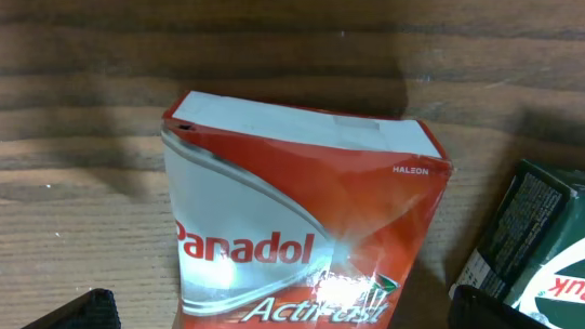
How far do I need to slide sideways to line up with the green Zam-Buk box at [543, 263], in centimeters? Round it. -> right: 8 centimetres
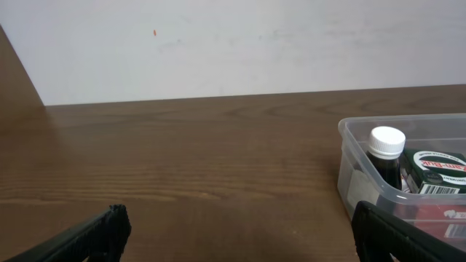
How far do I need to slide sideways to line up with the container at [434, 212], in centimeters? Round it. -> right: 17 centimetres
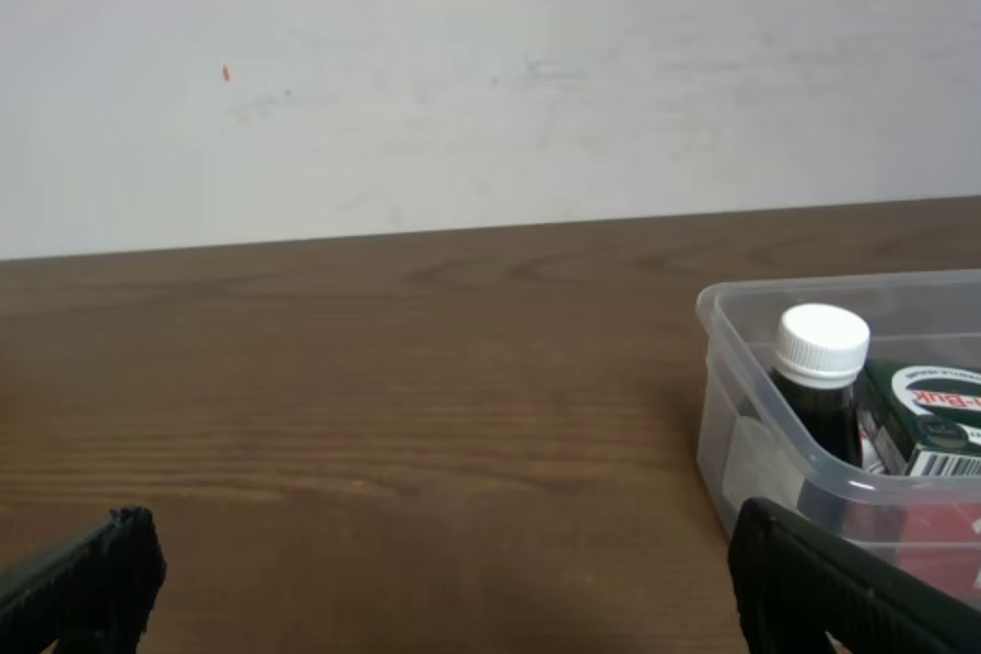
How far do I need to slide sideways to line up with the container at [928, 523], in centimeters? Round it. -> right: 16 centimetres
